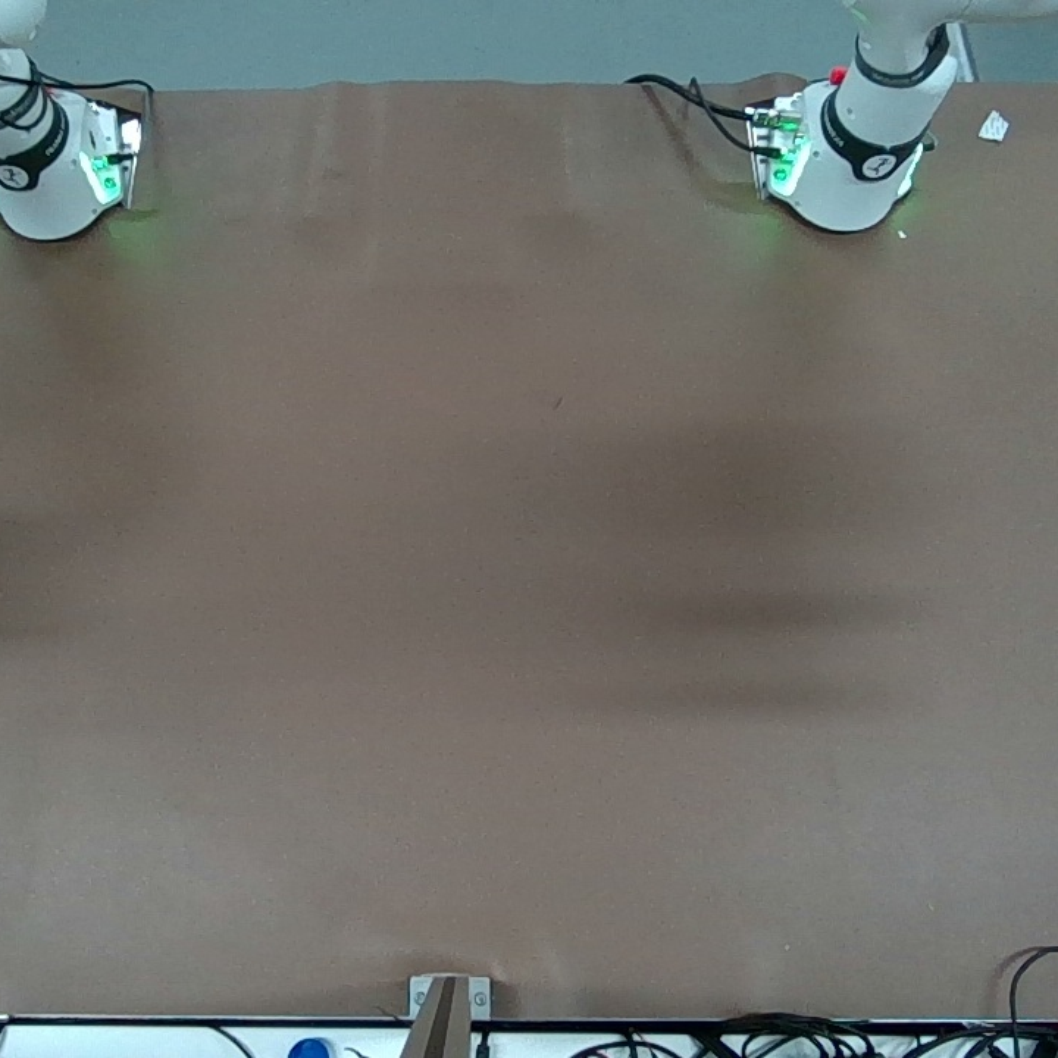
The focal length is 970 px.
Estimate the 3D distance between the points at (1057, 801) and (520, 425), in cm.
71.0
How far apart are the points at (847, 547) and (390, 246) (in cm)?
68.0
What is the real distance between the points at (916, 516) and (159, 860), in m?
0.94
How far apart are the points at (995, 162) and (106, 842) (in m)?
1.41
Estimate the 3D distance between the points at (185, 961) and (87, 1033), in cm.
11.9
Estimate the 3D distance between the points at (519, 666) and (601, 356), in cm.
41.3
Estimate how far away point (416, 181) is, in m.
1.31
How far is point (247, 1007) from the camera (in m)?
0.96
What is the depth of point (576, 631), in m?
1.09
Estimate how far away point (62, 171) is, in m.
1.22
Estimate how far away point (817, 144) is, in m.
1.20
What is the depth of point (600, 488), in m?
1.15
